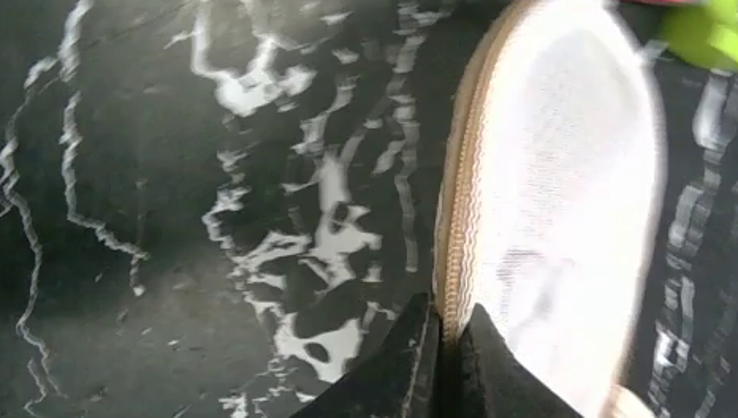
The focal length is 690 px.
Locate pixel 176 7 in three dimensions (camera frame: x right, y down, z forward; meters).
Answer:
(-0.046, -0.049, 0.176)

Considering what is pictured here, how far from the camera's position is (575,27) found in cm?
17.3

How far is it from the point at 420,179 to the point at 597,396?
0.298 ft

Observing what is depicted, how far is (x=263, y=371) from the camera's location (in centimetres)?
20.7

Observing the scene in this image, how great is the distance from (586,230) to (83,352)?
14.1 centimetres

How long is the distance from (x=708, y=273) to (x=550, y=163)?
148 millimetres

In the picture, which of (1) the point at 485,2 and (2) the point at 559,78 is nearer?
(2) the point at 559,78

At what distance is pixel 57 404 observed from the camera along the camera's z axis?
0.186 m

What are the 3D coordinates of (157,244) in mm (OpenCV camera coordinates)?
(-54, 9, 187)

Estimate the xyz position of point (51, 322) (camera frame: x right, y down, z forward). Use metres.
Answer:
(-0.078, 0.029, 0.181)

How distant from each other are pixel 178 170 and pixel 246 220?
2.3 centimetres

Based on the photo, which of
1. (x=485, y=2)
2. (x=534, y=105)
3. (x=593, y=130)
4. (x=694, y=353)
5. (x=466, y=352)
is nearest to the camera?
(x=466, y=352)

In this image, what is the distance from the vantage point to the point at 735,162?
27.3 centimetres

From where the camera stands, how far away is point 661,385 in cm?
28.5

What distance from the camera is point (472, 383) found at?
9.6 centimetres

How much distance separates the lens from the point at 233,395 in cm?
20.4

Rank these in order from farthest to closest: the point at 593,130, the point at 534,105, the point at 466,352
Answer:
the point at 593,130
the point at 534,105
the point at 466,352

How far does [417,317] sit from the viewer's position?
0.130m

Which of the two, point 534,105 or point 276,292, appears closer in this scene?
point 534,105

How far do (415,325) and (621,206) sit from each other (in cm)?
11.2

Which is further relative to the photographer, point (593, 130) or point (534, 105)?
point (593, 130)

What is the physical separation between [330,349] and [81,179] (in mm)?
85

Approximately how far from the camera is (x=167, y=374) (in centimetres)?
19.5
